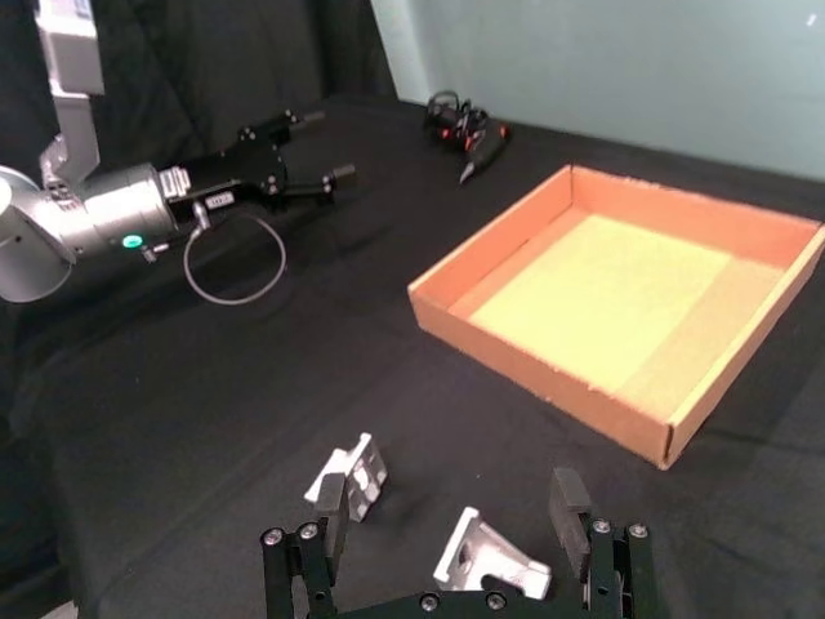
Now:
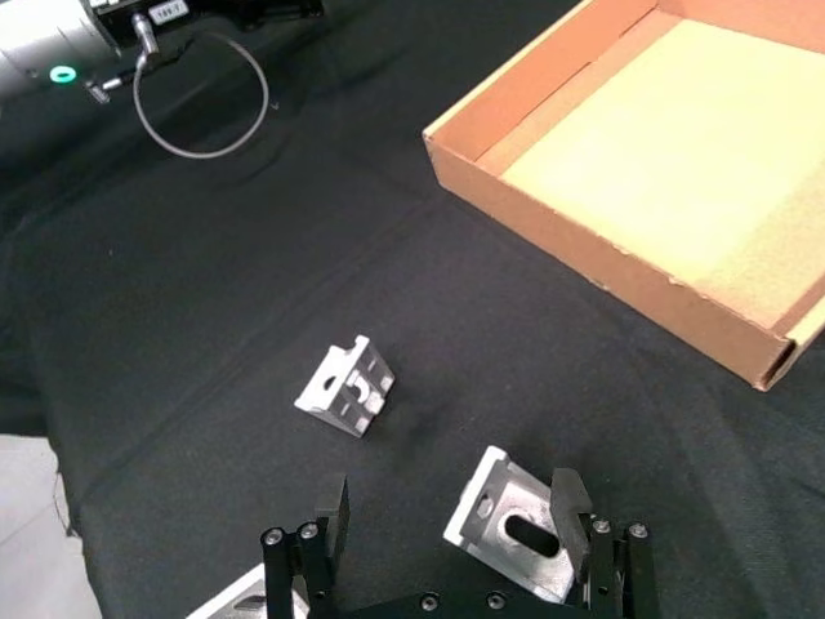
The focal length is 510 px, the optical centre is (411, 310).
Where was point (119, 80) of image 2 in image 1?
[167, 245]
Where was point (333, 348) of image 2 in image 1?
[336, 451]
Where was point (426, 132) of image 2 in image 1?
[409, 287]
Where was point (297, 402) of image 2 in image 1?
[306, 495]
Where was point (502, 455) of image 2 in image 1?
[475, 514]
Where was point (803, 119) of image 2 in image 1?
[676, 282]
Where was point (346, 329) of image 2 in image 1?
[346, 437]
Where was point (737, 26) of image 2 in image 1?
[627, 220]
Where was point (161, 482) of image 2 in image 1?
[181, 572]
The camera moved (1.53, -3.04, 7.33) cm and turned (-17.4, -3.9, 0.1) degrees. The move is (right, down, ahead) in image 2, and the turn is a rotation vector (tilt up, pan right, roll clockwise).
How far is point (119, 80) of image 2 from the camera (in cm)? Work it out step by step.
Same point in image 1: (167, 245)
Lens distortion: small
With the camera's turn undone = (167, 245) rotated by (17.4, 3.9, -0.1) degrees = (189, 81)
Shift in x = 189 - 119 = 70 px
Pixels from centre = 189 - 411 = -222 px
Depth = (focal length · move right - pixels from centre · move ahead) / shift = (510 · 1.53 - (-222) · 7.33) / 70 = (780.3 - (-1627.26)) / 70 = 2407.56 / 70 = 34.4 cm
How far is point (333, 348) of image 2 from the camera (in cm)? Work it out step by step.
Same point in image 1: (336, 451)
Lens distortion: small
With the camera's turn undone = (336, 451) rotated by (17.4, 3.9, -0.1) degrees = (374, 292)
Shift in y = 292 - 348 = -56 px
Pixels from centre = 292 - 310 = -18 px
Depth = (focal length · move down - pixels from centre · move ahead) / shift = (510 · (-3.04) - (-18) · 7.33) / (-56) = (-1550.4 - (-131.94)) / (-56) = -1418.46 / (-56) = 25.3 cm
